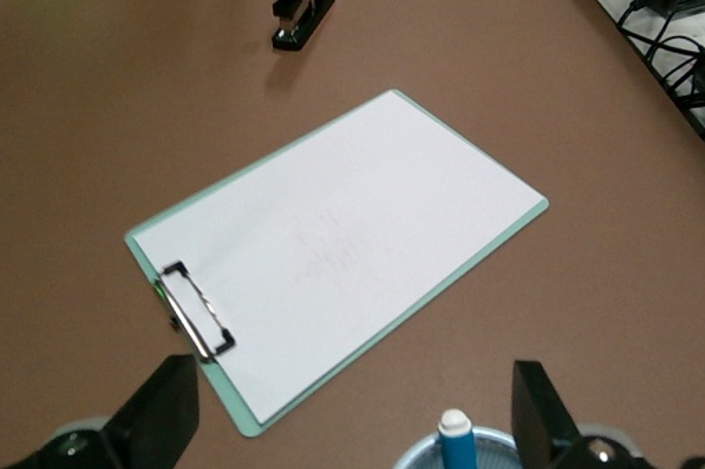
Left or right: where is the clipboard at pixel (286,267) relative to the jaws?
left
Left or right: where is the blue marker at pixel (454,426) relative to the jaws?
right
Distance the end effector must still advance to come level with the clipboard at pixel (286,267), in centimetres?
27.1 centimetres
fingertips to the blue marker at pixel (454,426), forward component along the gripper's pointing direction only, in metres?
0.069 metres
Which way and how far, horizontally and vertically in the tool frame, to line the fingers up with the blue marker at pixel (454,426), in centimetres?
right 3.8 centimetres; down 6.1 centimetres
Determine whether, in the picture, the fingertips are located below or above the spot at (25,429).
above
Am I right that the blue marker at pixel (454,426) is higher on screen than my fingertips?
no
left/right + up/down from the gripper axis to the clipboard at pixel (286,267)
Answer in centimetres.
left 7.6 centimetres; down 4.6 centimetres
